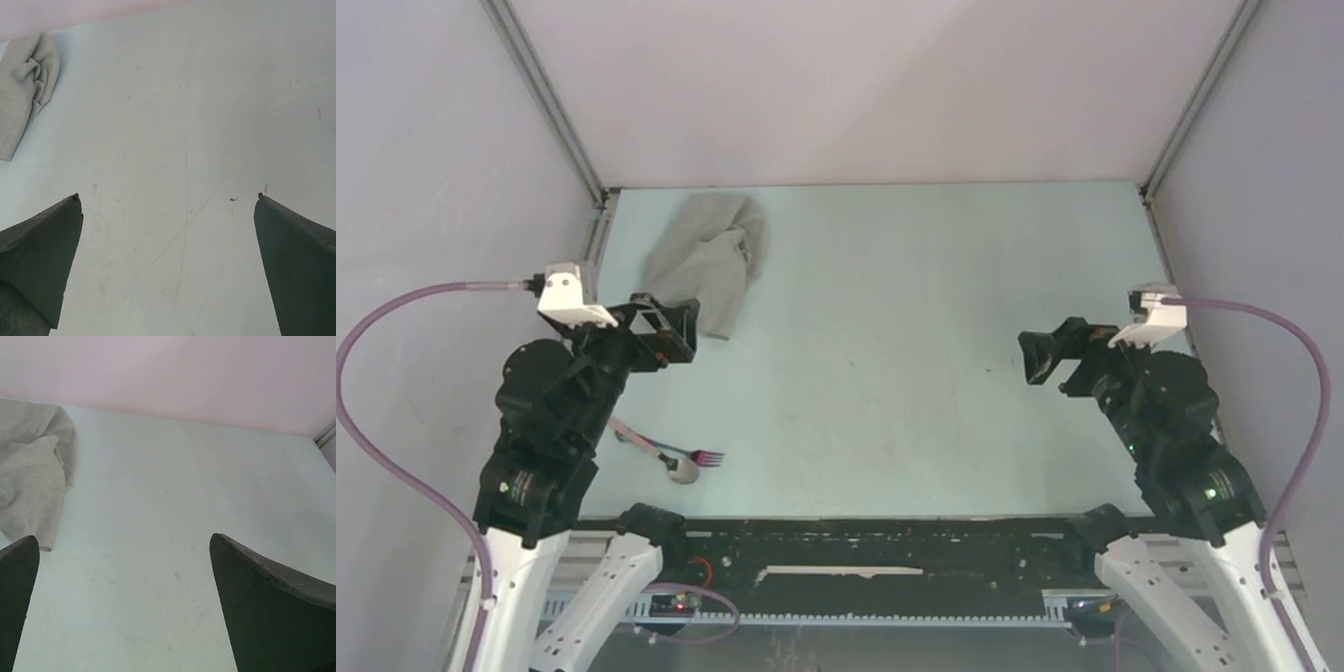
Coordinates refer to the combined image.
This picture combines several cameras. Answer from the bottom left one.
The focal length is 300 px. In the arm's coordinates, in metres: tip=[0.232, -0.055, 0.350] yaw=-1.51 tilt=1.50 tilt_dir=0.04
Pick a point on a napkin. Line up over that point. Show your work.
Napkin: pixel (25, 486)
Spot straight below the gripper: (59, 655)
Offset right in the image ≈ -0.090 m
Offset up in the image ≈ 0.248 m
Image right, in the arm's axes = (cos(yaw), sin(yaw)) = (cos(-1.51), sin(-1.51)) = (0.061, -0.998)
Image up, in the arm's axes = (-sin(yaw), cos(yaw)) = (0.998, 0.061)
Move = offset right · image right + offset up · image up = -0.090 · (0.061, -0.998) + 0.248 · (0.998, 0.061) = (0.242, 0.105) m
New position = tip + move = (0.232, -0.055) + (0.242, 0.105) = (0.474, 0.050) m
Length of the move = √(0.242² + 0.105²) = 0.264 m
Lined up before the move (within 0.02 m)? 0.264 ≥ 0.02, so no
